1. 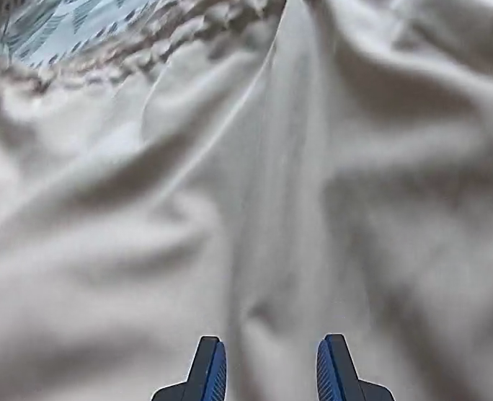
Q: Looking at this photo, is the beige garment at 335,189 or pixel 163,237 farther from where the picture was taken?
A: Pixel 163,237.
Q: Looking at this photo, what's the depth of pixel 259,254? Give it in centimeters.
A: 18.0 cm.
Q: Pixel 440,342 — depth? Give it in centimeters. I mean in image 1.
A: 12.6 cm.
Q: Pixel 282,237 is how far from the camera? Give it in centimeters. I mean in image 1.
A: 17.8 cm.
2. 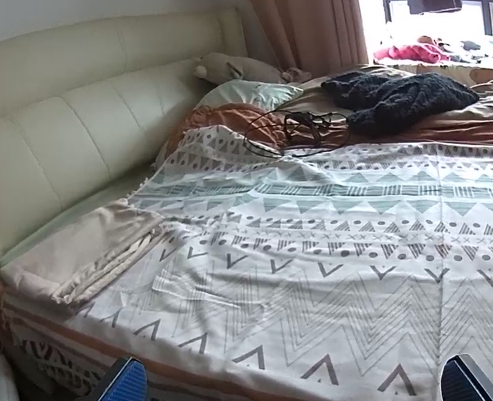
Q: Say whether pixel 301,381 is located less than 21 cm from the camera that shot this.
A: No.
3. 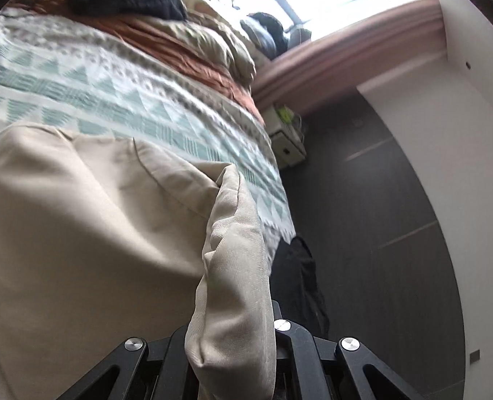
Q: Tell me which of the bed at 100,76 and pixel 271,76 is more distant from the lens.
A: Pixel 271,76.
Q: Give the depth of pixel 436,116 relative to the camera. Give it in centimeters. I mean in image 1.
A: 15.3 cm.
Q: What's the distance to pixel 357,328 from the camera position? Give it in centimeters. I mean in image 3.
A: 111.0 cm.
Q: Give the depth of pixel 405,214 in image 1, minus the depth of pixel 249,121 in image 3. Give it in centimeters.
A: -73.4 cm.
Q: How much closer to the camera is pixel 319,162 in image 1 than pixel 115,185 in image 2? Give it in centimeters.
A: 104.9 cm.
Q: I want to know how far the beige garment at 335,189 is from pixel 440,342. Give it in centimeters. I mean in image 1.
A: 7.1 cm.
